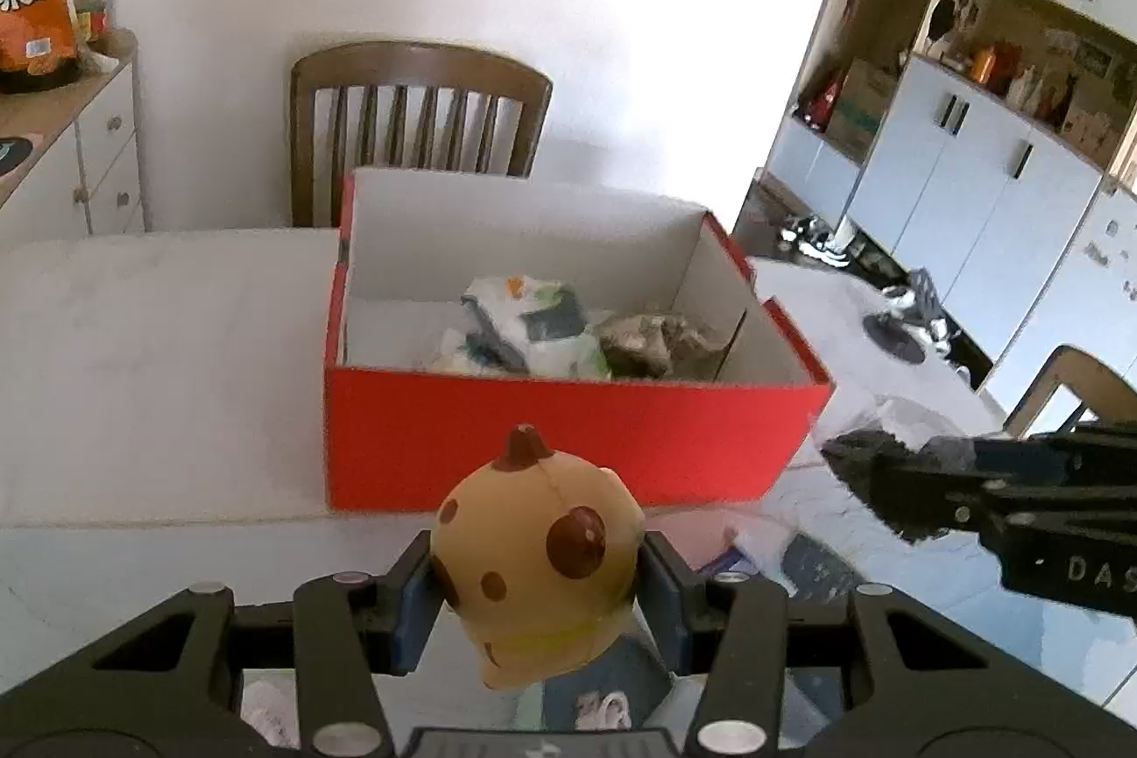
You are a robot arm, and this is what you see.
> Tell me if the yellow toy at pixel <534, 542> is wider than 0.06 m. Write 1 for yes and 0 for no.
0
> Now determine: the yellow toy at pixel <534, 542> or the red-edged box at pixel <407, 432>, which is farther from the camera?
red-edged box
